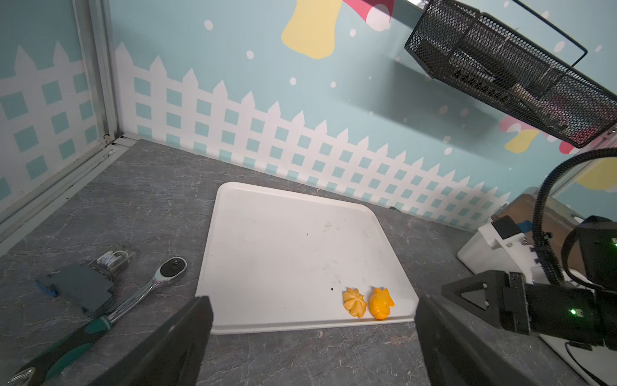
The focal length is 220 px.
Depth-wise, along the approach, the white tray at pixel <292, 247> lies in front of the fingers by 24.7 cm.
Measured sideways from the fingers, the position of the white tray at pixel <292, 247> is 3.4 cm left.
